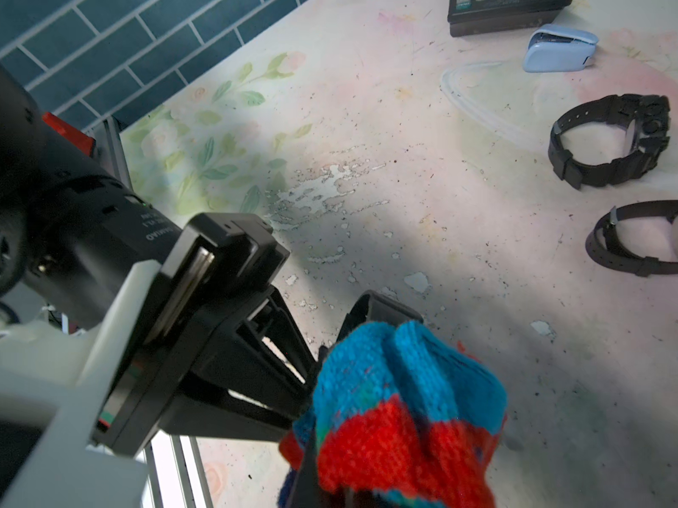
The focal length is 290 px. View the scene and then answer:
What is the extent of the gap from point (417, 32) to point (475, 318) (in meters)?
0.364

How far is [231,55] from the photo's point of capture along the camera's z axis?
489 millimetres

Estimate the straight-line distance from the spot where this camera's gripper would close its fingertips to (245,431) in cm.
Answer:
4.3

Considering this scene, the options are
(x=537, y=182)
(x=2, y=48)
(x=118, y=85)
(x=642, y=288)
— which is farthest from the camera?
(x=118, y=85)

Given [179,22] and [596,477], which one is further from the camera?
[179,22]

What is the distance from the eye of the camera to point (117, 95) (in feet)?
1.584

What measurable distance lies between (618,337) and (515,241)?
0.096 meters

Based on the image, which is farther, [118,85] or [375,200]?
[118,85]

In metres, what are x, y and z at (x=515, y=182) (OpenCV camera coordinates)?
(0.170, -0.064, 0.286)

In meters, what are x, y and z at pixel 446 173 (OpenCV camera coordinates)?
(0.112, -0.078, 0.306)

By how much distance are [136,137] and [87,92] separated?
3.97 inches

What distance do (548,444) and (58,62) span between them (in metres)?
0.721

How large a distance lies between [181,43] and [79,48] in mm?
143

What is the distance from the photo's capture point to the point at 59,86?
0.435 meters

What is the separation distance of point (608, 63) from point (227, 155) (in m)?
0.448

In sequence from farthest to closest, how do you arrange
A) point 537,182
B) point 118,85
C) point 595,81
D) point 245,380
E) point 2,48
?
point 118,85
point 2,48
point 595,81
point 537,182
point 245,380

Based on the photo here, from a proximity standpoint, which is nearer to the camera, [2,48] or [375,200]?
[375,200]

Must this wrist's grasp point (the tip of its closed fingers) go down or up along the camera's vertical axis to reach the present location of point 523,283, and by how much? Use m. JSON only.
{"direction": "up", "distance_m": 0.030}

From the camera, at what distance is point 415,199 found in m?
0.302

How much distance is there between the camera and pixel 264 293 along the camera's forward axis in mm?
127

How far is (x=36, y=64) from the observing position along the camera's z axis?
408mm

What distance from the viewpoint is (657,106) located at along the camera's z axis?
23.2 cm

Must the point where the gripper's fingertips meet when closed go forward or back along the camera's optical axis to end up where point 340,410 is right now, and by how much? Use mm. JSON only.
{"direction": "back", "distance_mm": 18}

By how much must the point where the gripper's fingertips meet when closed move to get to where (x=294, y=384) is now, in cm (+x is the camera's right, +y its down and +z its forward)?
(-1.5, -0.6, 1.5)

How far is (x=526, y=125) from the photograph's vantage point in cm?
30.7

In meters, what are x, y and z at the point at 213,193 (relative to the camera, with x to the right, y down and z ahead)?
(-0.166, -0.073, 0.373)

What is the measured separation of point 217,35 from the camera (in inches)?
19.91
